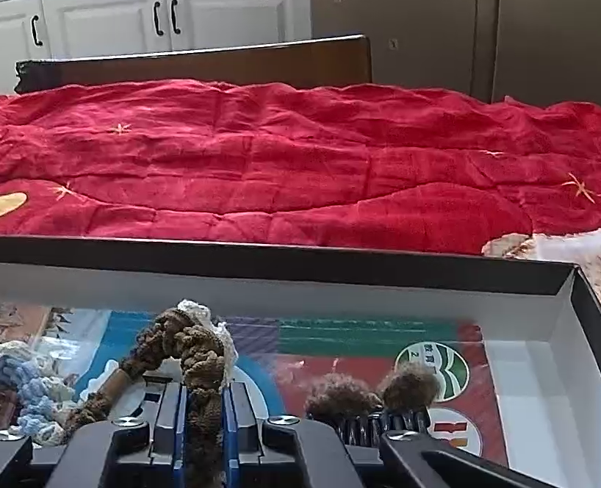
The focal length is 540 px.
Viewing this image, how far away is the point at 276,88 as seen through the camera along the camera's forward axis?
0.468 metres

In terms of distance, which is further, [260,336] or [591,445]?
[260,336]

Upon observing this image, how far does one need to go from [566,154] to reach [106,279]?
34.7cm

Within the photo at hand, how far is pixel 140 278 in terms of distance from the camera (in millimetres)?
223

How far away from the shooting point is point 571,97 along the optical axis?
1218mm

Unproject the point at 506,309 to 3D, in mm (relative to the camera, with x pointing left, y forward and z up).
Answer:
(-86, 216, -26)

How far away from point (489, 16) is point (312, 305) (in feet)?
3.873

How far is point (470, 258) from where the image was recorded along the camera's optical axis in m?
0.214

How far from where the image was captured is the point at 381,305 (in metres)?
0.220

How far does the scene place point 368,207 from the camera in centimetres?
31.4

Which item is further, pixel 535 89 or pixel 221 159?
pixel 535 89

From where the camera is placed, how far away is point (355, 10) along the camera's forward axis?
3.927 ft

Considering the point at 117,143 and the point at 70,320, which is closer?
the point at 70,320

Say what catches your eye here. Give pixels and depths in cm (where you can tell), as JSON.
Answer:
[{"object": "black tray", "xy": [599, 316], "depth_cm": 18.5}, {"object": "brown braided cord", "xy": [188, 353]}]

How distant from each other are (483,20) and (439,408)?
3.949ft

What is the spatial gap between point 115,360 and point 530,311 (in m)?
0.171

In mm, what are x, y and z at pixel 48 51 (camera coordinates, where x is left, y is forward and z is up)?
(846, 1666, 678)

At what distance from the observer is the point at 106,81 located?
0.643m
